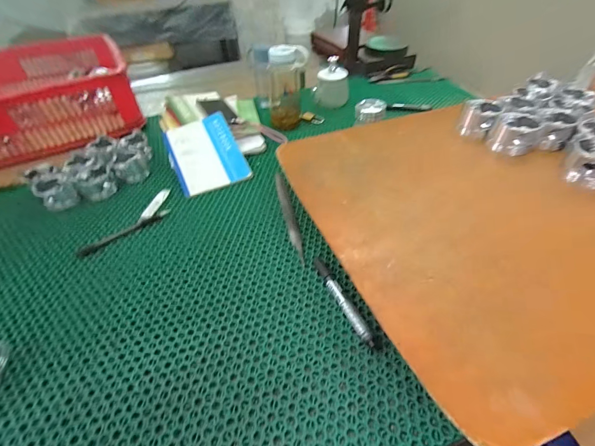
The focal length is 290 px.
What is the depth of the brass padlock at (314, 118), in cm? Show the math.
Edge pixels: (301, 114), (324, 122)
Actual span across the view ≈ 6.5 cm
Span in the image = √((324 - 301)² + (122 - 114)²) = 24 px
Distance from the camera = focal length · actual span / span in the image = 290 · 6.5 / 24 = 78.5 cm
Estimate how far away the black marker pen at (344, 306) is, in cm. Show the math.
Edge pixels: (314, 260), (375, 347)
Actual span across the view ≈ 14.2 cm
Span in the image = √((375 - 314)² + (347 - 260)²) = 106 px
Distance from the camera = focal length · actual span / span in the image = 290 · 14.2 / 106 = 38.8 cm
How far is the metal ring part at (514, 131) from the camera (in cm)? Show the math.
Edge pixels: (488, 134), (541, 134)
Actual span across the view ≈ 9.4 cm
Span in the image = 541 - 488 = 53 px
Distance from the camera = focal length · actual span / span in the image = 290 · 9.4 / 53 = 51.4 cm
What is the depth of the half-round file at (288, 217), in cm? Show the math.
Edge pixels: (278, 171), (303, 263)
Actual span across the view ≈ 17.3 cm
Span in the image = √((303 - 278)² + (263 - 171)²) = 95 px
Distance from the camera = focal length · actual span / span in the image = 290 · 17.3 / 95 = 52.8 cm
